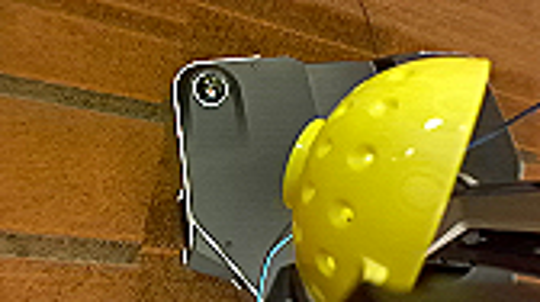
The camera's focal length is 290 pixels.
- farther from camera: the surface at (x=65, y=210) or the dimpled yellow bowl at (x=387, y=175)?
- The surface at (x=65, y=210)
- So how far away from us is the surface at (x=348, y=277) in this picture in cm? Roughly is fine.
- 8 centimeters
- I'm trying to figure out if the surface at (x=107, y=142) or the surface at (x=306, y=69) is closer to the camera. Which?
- The surface at (x=306, y=69)
